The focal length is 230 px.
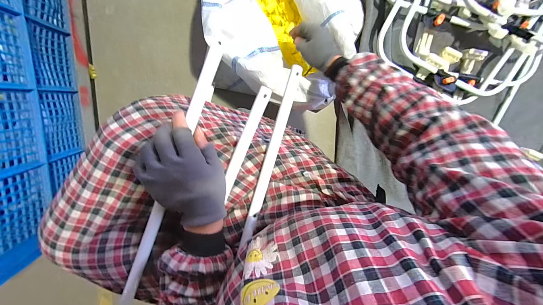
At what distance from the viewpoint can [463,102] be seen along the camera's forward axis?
2.625 ft

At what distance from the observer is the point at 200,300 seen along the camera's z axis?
293 millimetres

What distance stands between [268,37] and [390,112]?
34.4cm

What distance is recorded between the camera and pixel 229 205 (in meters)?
0.359

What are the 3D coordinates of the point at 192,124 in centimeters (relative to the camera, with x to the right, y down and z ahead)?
(-10.2, -3.7, 29.9)

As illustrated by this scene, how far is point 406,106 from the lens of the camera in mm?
333

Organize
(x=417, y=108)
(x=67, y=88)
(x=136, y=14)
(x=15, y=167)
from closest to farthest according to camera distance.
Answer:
(x=417, y=108), (x=15, y=167), (x=67, y=88), (x=136, y=14)

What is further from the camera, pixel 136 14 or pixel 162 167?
pixel 136 14

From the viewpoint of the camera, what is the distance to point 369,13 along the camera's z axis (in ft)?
2.209

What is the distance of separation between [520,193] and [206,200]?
299 millimetres

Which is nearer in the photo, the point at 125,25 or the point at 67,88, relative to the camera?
the point at 67,88

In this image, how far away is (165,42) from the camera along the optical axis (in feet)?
2.308

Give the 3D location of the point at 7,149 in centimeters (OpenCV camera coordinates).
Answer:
(-50.8, -0.5, 44.3)

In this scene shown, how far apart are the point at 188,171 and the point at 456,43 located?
948mm

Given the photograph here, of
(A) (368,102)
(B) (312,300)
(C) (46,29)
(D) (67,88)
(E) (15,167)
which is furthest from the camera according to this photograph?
(D) (67,88)

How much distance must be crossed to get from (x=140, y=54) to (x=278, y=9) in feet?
1.419

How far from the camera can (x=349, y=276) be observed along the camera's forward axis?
6.90 inches

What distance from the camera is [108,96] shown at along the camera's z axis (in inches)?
27.59

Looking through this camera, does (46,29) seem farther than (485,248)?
Yes

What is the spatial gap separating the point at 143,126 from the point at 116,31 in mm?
562

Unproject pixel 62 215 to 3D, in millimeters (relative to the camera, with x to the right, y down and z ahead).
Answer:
(-275, 83, 303)

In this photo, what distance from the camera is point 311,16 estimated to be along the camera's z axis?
21.05 inches
